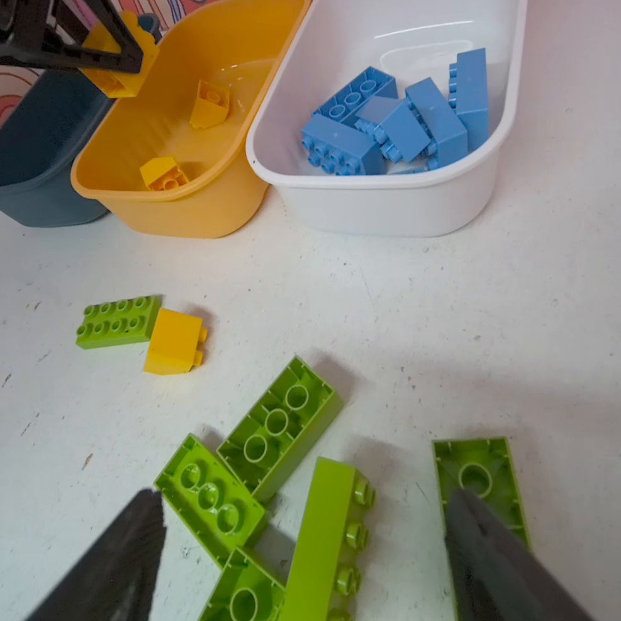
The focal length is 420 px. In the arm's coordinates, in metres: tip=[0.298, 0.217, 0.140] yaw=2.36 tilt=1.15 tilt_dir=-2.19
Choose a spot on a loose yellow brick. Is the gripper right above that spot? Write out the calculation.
Loose yellow brick: pixel (176, 340)
Where the gripper would land: (389, 565)
Gap right in the picture: about -0.118 m
Gap up in the picture: about 0.119 m
Picture right, in the arm's axes = (cos(yaw), sin(yaw)) = (cos(2.36), sin(2.36)) = (-0.710, 0.704)
Picture up, in the arm's axes = (-sin(yaw), cos(yaw)) = (-0.704, -0.710)
Move = gap right * picture right + gap up * picture up = -0.118 * (-0.710, 0.704) + 0.119 * (-0.704, -0.710) = (0.000, -0.168) m
New position = tip + move = (0.298, 0.217) + (0.000, -0.168) = (0.298, 0.049) m
Distance to move = sqrt(0.000^2 + (-0.168)^2) = 0.168 m
Lined up (within 0.02 m)? 0.168 >= 0.02, so no
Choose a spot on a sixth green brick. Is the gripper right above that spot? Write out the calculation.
Sixth green brick: pixel (116, 321)
Where the gripper would land: (389, 565)
Gap right in the picture: about -0.178 m
Gap up in the picture: about 0.148 m
Picture right, in the arm's axes = (cos(yaw), sin(yaw)) = (cos(2.36), sin(2.36)) = (-0.710, 0.704)
Picture up, in the arm's axes = (-sin(yaw), cos(yaw)) = (-0.704, -0.710)
Move = gap right * picture right + gap up * picture up = -0.178 * (-0.710, 0.704) + 0.148 * (-0.704, -0.710) = (0.022, -0.230) m
New position = tip + move = (0.298, 0.217) + (0.022, -0.230) = (0.320, -0.013) m
Distance to move = sqrt(0.022^2 + (-0.230)^2) = 0.231 m
Lined up (within 0.02 m)? 0.231 >= 0.02, so no
